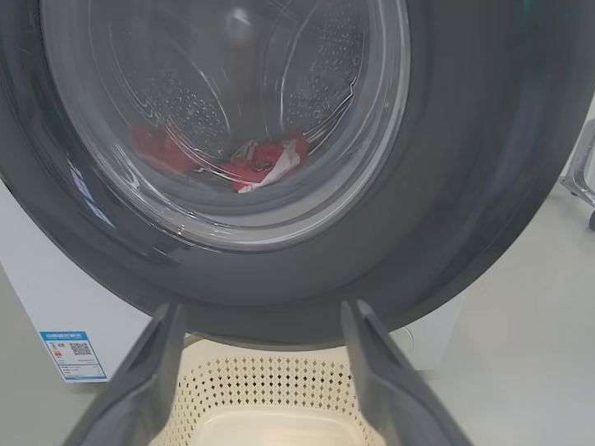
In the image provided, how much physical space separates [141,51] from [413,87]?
26.2cm

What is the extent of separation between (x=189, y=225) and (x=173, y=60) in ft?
0.56

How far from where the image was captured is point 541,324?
2.438 feet

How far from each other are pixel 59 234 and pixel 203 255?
0.15 metres

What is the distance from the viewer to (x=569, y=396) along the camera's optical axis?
1.986ft

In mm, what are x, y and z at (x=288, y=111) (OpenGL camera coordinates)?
(-11, 119, -453)

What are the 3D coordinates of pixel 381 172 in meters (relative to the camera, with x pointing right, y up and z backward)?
(0.076, 0.045, -0.390)

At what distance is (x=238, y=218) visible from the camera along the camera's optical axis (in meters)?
0.45

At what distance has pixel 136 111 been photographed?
0.43m

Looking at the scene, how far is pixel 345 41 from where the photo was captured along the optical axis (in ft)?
1.31

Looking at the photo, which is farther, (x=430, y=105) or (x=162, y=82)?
(x=162, y=82)

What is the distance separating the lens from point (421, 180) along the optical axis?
1.261 feet

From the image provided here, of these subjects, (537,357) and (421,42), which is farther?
(537,357)

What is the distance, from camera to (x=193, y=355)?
496 millimetres

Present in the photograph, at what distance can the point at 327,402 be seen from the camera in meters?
0.54

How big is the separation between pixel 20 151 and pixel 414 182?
364 mm

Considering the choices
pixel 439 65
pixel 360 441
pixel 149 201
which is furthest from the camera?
pixel 360 441

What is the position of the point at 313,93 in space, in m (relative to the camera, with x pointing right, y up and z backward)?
(0.015, 0.132, -0.434)

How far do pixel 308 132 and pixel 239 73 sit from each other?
95mm

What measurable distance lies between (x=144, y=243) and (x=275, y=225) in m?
0.14

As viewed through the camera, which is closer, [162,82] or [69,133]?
[69,133]

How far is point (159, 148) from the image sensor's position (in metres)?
0.46

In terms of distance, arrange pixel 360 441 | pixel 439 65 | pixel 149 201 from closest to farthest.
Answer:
pixel 439 65, pixel 149 201, pixel 360 441
